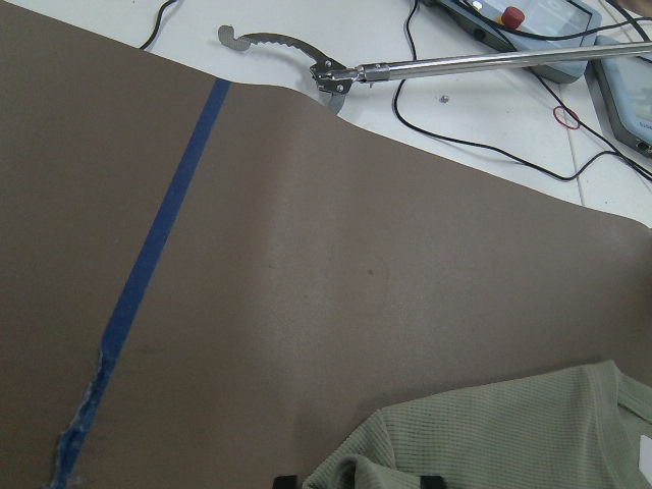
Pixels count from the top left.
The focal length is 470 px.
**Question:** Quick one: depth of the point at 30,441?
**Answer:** 189 millimetres

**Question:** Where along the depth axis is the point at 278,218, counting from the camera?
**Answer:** 281 millimetres

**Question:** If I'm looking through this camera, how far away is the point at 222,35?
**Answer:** 489 millimetres

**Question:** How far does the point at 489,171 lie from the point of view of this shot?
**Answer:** 532 millimetres

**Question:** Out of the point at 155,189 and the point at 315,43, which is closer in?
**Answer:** the point at 155,189

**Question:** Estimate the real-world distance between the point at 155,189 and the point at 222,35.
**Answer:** 291 millimetres

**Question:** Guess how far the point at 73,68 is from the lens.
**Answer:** 291 millimetres

